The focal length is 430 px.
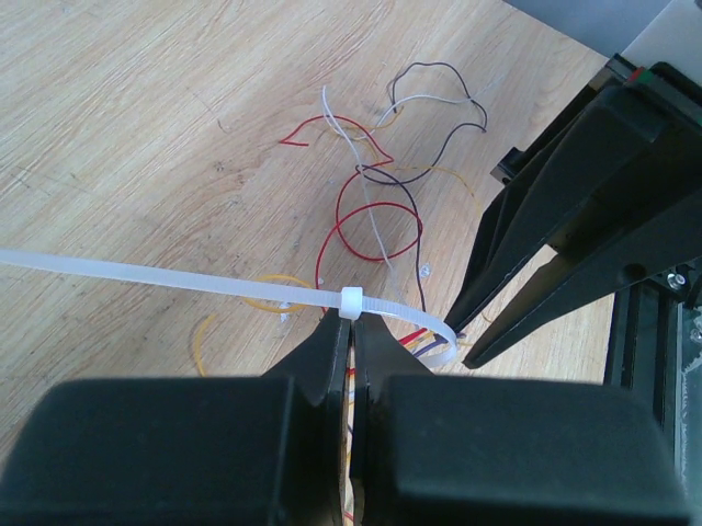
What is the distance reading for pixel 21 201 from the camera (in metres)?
0.291

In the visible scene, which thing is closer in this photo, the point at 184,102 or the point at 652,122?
the point at 652,122

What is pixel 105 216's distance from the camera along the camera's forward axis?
30.1 centimetres

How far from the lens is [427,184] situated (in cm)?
38.7

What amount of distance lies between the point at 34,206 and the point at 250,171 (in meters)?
0.151

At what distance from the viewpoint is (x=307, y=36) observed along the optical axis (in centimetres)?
43.8

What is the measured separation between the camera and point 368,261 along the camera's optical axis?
33.7 centimetres

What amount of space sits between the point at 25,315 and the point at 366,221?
0.790 feet

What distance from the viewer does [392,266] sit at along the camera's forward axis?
34.0 cm

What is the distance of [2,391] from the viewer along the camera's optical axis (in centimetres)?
24.0

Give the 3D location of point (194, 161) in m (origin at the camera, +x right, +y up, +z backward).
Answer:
(-0.124, 0.081, -0.339)

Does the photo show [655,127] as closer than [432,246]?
Yes

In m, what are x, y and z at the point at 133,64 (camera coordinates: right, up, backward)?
(-0.189, 0.173, -0.367)

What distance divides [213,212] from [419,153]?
19.7 cm

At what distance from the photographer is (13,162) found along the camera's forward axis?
11.88 inches

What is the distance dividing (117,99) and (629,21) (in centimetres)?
66.1

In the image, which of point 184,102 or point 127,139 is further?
point 184,102

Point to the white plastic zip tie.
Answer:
(165, 276)
